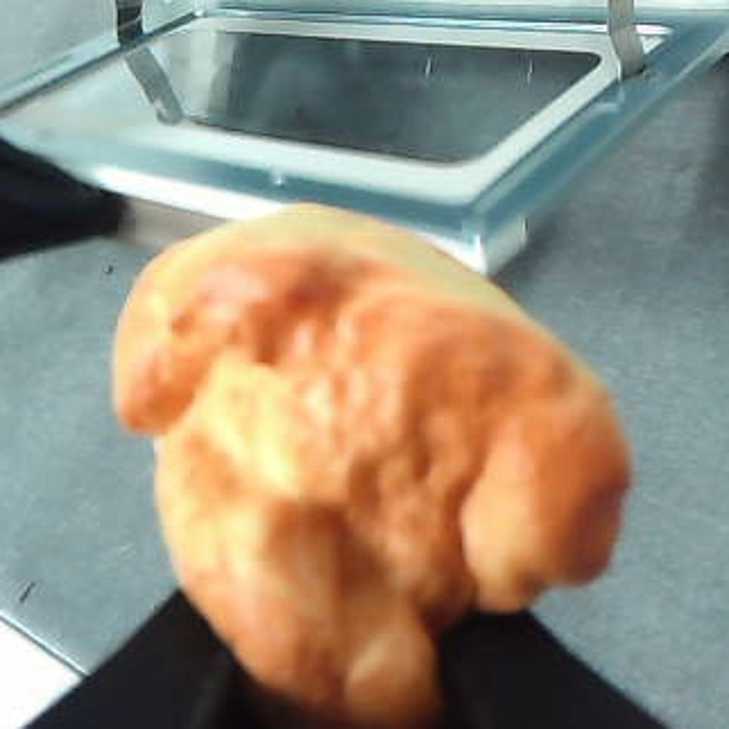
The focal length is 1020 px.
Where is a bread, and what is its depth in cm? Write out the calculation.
Pixel: (390, 458)
Edges: (129, 295), (491, 610)
Size in the image = √((491 - 129)² + (610 - 295)²) = 480 px
Physical size ≈ 4.3 cm
Depth = focal length · physical size / size in the image = 1020 · 4.3 / 480 = 9.1 cm
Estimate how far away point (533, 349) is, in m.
0.092
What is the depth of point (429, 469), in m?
0.084
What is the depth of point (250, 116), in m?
0.508
